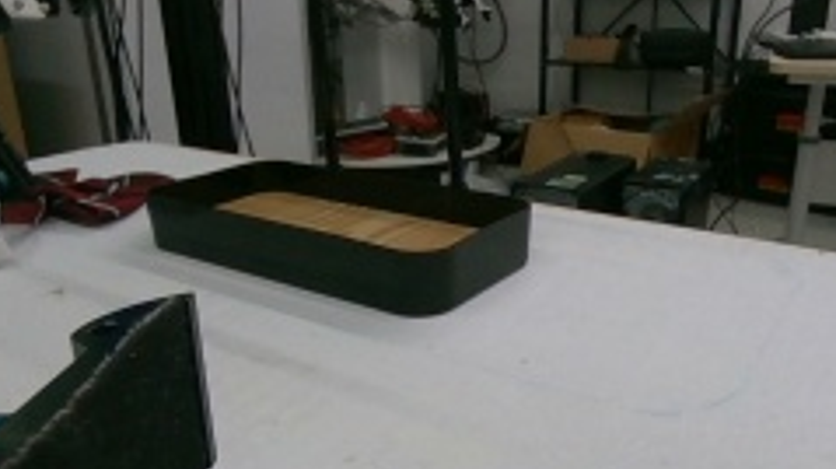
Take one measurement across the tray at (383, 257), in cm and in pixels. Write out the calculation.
Actual span ~ 19.4 cm
Edges: (153, 198), (521, 268)
Span in pixels = sqrt((521 - 153)**2 + (268 - 198)**2) = 375 px
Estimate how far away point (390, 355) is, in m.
0.29
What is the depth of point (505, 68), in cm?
329.4
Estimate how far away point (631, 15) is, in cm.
308.2
